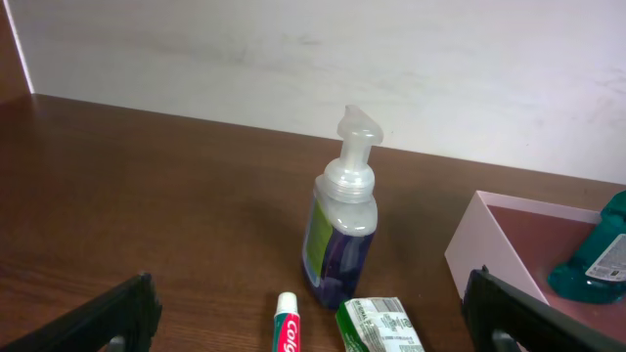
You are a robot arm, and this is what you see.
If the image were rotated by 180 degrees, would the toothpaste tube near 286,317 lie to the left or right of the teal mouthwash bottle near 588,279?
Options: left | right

right

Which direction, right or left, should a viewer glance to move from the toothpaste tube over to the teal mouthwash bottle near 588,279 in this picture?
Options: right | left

right

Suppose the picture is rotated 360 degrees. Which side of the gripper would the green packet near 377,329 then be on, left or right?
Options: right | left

right

